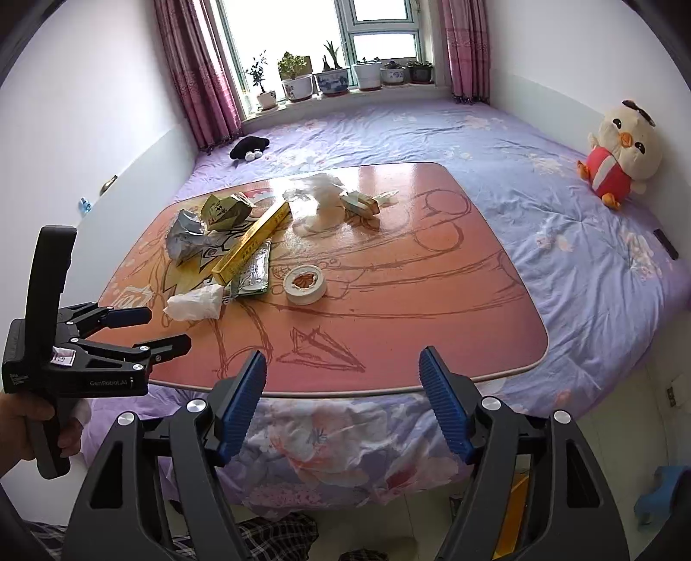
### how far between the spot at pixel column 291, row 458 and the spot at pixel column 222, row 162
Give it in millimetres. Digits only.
1505

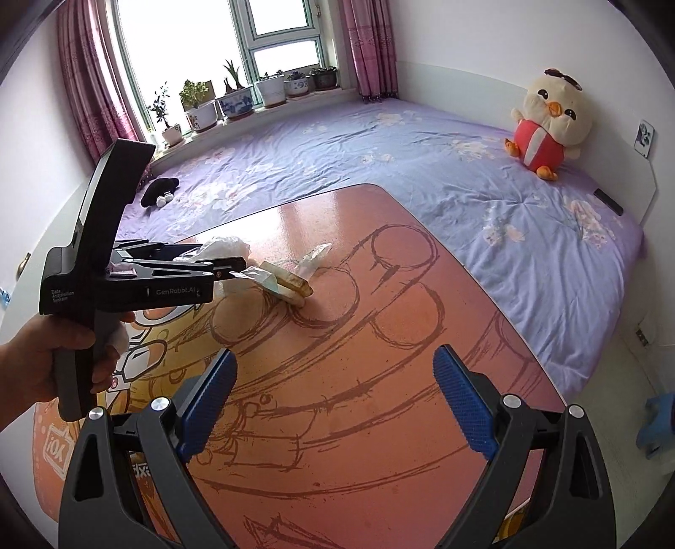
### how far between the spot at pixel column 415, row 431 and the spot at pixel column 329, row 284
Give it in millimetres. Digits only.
135

